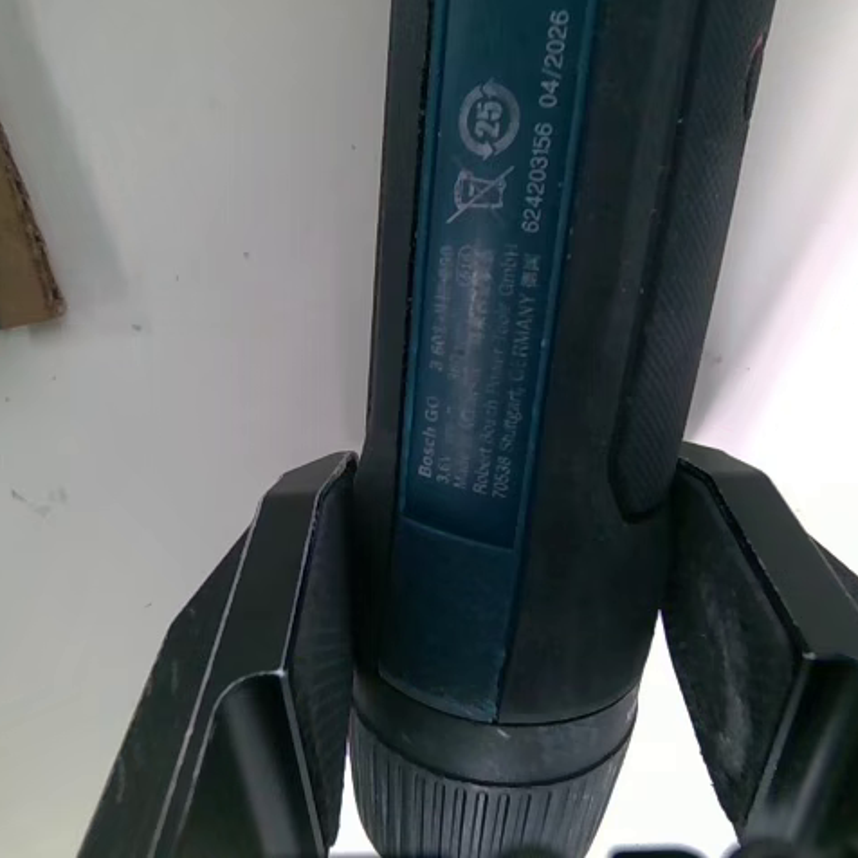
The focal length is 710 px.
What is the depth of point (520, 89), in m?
0.062
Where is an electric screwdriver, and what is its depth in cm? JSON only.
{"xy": [566, 127], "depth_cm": 6.2}
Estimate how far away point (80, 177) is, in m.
0.108
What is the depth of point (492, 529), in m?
0.074
